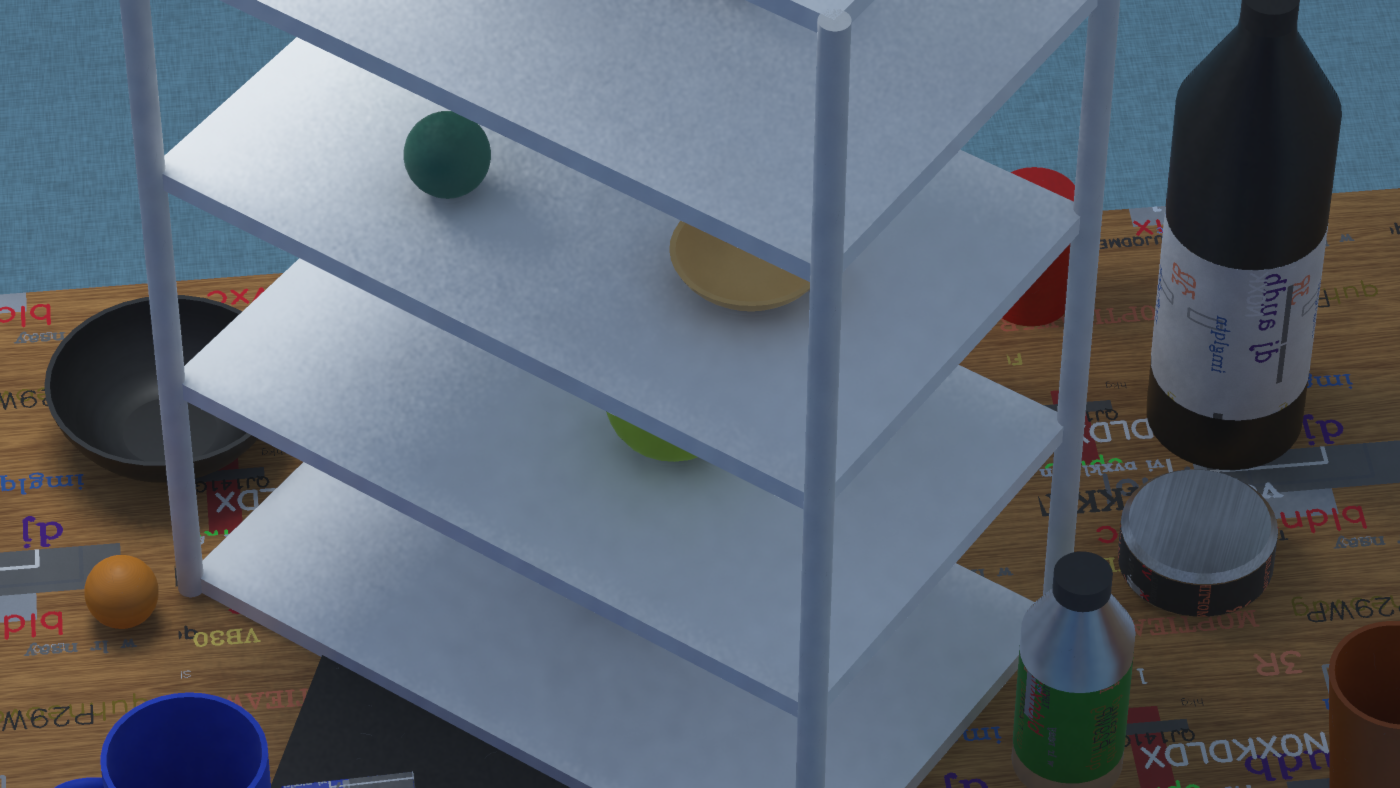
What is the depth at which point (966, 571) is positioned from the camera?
2.794 m

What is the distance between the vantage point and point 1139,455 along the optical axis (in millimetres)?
2872

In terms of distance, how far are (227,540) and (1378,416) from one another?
2.126ft

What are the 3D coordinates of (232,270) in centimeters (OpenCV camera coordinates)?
(-35.4, -9.4, 390.3)

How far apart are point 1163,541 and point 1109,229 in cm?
28.2

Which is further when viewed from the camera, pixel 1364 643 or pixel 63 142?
pixel 63 142

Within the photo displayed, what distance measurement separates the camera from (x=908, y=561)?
2.595 meters

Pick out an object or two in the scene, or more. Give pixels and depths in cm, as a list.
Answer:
- bottle (1073, 680): 262.7 cm

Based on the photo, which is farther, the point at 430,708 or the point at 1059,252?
the point at 430,708

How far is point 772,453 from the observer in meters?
2.440

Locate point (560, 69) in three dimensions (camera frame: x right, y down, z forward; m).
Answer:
(-0.065, -0.152, 2.405)

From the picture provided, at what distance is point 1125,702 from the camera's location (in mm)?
2663

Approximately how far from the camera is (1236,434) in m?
2.843

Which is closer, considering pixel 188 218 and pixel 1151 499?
pixel 1151 499

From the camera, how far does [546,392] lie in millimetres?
2677

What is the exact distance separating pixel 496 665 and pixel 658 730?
9.8 centimetres

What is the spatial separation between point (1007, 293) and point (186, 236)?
1.515 metres

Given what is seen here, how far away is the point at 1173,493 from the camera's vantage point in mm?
2803
